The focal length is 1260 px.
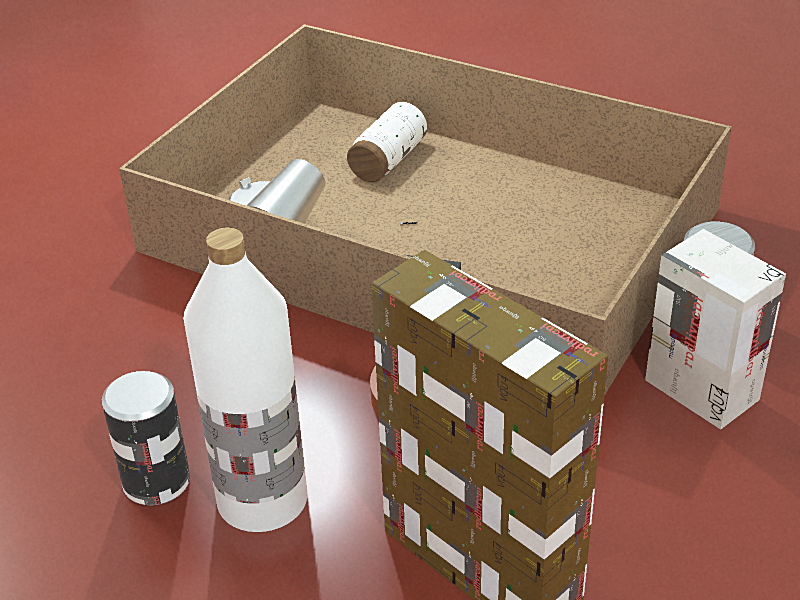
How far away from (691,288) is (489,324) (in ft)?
1.121

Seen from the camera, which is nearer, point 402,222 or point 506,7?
point 402,222

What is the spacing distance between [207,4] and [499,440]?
1295 mm

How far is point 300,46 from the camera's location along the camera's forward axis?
5.664ft

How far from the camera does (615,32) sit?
193.5cm

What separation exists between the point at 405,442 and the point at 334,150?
70.5 cm

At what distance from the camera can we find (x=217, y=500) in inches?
46.93

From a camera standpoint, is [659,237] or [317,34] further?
[317,34]

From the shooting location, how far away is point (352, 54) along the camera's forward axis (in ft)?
5.605

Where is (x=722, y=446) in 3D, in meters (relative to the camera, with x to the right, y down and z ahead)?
(0.321, 0.146, 1.254)

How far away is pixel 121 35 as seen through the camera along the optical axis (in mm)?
1975

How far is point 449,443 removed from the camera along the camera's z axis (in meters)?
1.021

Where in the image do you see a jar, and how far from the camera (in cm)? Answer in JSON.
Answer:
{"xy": [387, 142], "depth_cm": 160.6}

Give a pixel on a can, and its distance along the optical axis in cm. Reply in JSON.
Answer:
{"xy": [146, 437], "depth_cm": 115.3}

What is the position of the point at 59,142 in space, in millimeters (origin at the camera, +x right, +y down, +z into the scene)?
(-469, -217, 1734)

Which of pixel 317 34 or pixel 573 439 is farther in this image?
pixel 317 34

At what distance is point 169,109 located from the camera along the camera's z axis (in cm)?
179.4

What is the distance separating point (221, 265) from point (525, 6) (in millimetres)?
1138

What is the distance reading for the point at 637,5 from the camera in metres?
2.004
